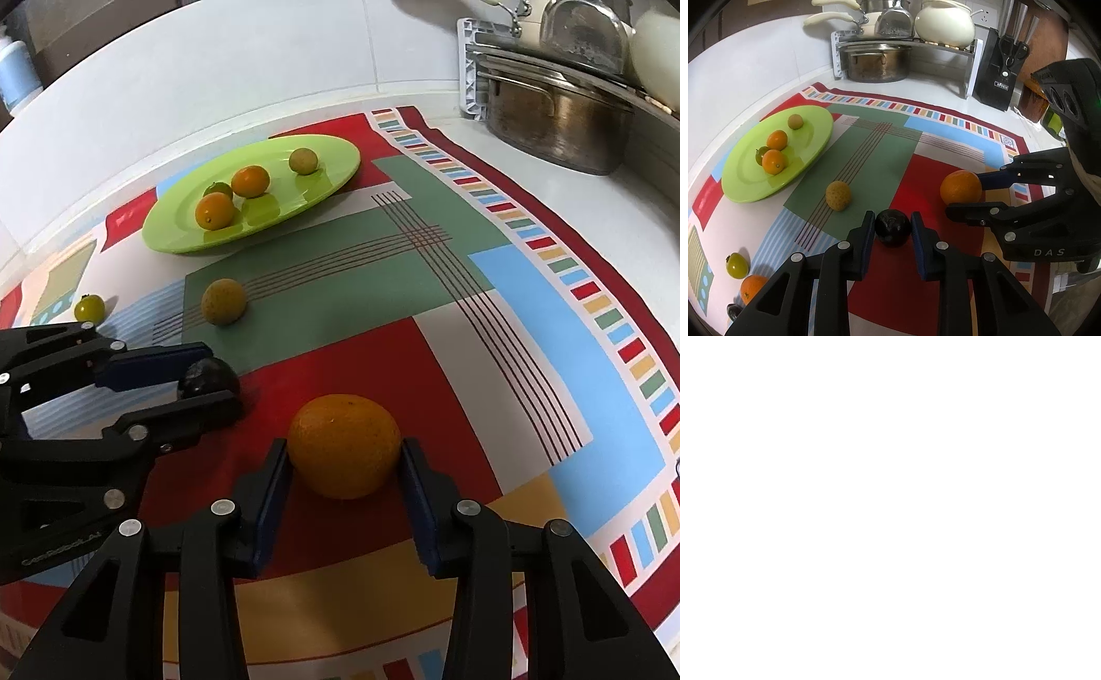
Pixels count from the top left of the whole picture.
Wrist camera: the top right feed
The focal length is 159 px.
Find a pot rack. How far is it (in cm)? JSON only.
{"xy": [894, 42], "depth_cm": 28.3}
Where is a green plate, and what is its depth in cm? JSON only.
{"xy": [804, 152], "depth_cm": 18.4}
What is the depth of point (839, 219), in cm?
14.2
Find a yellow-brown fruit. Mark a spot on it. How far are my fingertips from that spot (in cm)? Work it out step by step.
Where the fingertips would meet: pixel (892, 216), depth ~ 13.1 cm
Yellow-brown fruit: pixel (838, 195), depth ~ 13.6 cm
Ahead = object depth - fingertip depth = 13.6 - 13.1 = 0.5 cm
Right of the fingertips ~ -4.8 cm
Down from the fingertips ~ -1.6 cm
Straight-line distance = sqrt(ahead**2 + right**2 + down**2) = sqrt(0.5**2 + (-4.8)**2 + (-1.6)**2) = 5.1 cm
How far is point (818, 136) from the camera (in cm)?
20.1
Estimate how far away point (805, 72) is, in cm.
31.8
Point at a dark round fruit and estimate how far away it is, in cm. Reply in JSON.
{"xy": [892, 228], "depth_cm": 10.8}
